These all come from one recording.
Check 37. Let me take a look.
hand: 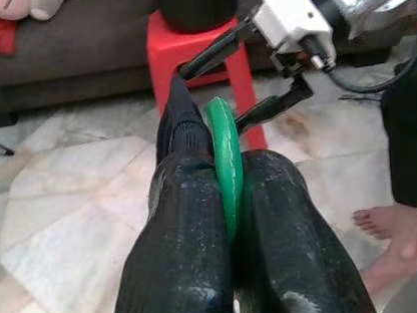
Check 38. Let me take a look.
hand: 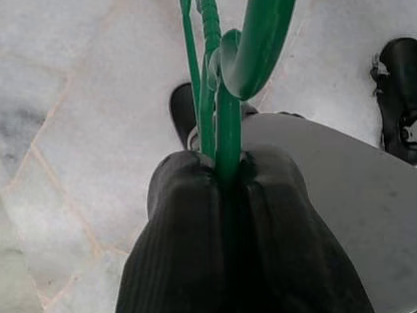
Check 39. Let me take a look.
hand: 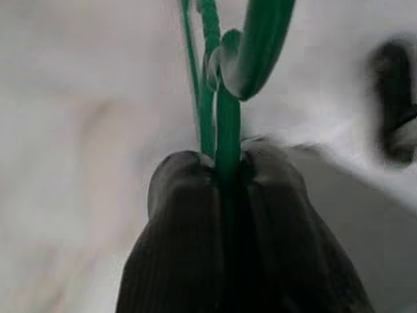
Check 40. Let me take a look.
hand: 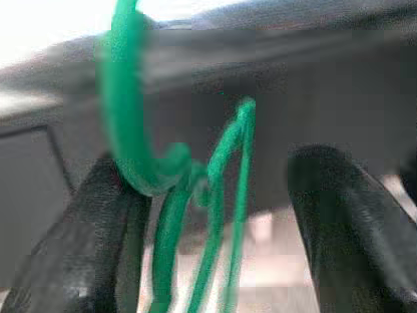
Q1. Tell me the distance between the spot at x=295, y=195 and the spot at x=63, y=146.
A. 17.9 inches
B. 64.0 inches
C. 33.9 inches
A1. A.

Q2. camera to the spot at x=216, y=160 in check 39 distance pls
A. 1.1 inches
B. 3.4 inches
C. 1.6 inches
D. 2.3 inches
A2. B.

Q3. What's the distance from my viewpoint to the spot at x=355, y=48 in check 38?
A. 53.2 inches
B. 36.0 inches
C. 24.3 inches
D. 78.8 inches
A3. C.

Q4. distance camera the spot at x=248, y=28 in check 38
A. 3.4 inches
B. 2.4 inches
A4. B.

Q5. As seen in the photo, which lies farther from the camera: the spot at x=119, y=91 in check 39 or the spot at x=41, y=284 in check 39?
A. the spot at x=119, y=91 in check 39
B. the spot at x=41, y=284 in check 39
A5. B.

